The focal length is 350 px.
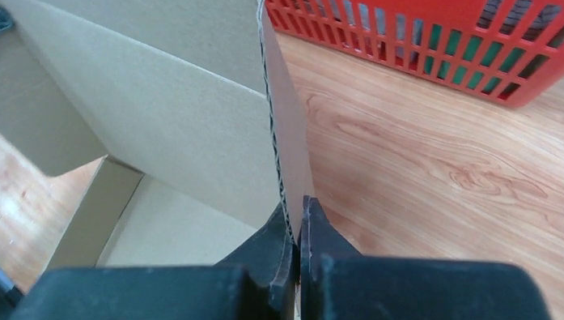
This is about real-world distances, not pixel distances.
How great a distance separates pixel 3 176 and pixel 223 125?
464mm

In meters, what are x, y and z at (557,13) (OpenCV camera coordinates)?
(0.158, -0.084, 0.191)

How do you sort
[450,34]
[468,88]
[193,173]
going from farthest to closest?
1. [468,88]
2. [193,173]
3. [450,34]

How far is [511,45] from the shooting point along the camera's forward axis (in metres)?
0.23

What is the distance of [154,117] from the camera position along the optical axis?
0.811 ft

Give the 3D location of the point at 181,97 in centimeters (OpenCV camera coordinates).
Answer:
(-5.9, -3.6, 20.7)

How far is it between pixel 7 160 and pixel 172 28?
0.49 m

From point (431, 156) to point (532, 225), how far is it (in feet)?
0.34

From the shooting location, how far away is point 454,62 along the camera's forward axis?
29.1 centimetres

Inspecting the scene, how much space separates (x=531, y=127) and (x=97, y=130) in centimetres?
40.4

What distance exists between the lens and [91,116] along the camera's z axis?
0.30 metres

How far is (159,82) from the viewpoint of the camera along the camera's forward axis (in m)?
0.20

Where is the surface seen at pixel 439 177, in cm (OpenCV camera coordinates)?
(15.3, 1.6, 32.8)

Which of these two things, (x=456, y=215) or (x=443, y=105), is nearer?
(x=456, y=215)

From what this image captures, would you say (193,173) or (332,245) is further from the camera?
(193,173)

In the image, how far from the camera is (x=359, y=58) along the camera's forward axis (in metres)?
0.39

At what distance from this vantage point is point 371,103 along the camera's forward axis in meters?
0.37

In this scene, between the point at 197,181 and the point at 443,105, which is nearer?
the point at 197,181

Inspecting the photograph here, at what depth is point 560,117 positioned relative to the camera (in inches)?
12.21

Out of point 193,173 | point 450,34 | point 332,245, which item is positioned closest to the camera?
point 332,245

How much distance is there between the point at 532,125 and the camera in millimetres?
315

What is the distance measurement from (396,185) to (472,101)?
114 millimetres

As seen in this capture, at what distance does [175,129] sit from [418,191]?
22.9cm
